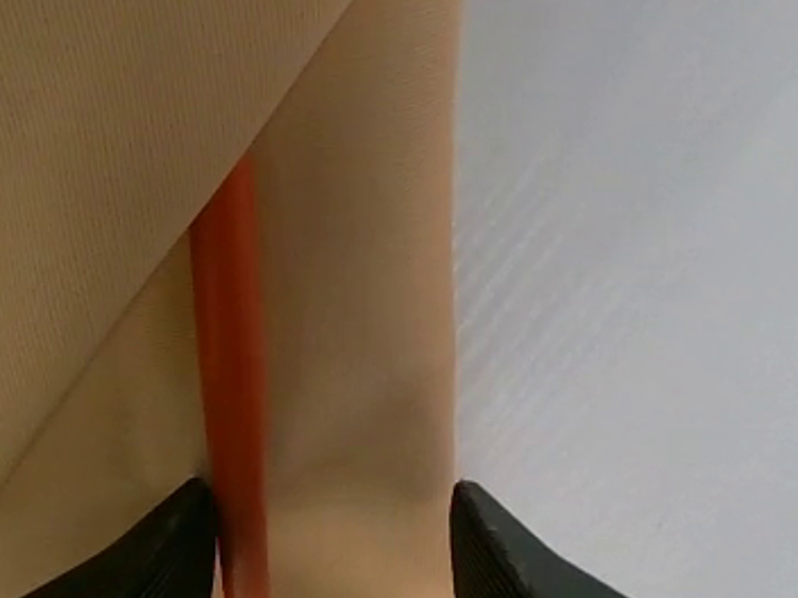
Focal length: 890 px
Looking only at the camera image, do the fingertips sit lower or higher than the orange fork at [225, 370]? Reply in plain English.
The fingertips are lower in the camera image.
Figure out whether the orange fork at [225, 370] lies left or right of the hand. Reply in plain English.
To grasp the orange fork at [225, 370], the jaws have to slide left.
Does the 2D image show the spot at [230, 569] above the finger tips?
No.
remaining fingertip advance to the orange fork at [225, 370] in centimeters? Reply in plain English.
The orange fork at [225, 370] lies ahead of the gripper tips, along the gripper axis, by 0.7cm.
